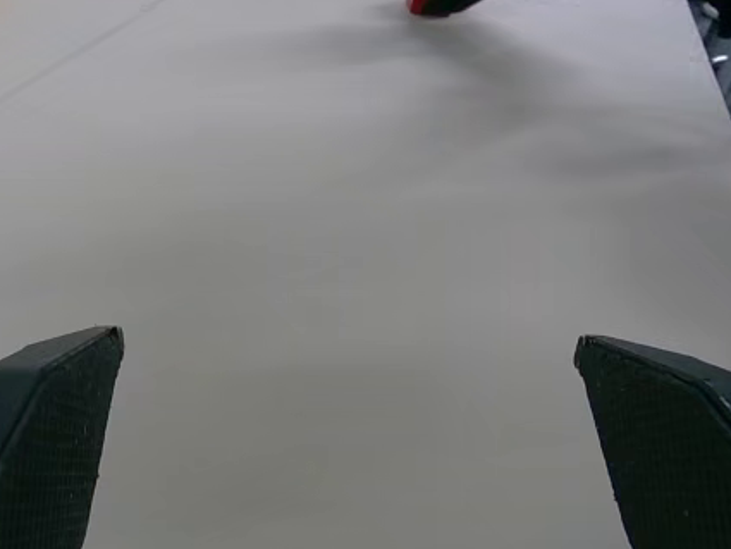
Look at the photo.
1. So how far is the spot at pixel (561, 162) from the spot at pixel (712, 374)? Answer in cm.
From the spot at pixel (561, 162) to the spot at pixel (712, 374) it is 30.1 cm.
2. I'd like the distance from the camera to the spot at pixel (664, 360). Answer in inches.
The spot at pixel (664, 360) is at a depth of 3.5 in.
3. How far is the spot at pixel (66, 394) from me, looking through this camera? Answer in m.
From the lens, the spot at pixel (66, 394) is about 0.077 m away.
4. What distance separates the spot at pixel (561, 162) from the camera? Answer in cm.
From the lens, the spot at pixel (561, 162) is about 36.8 cm away.
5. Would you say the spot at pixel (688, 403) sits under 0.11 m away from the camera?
yes
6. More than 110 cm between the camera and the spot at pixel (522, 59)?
no
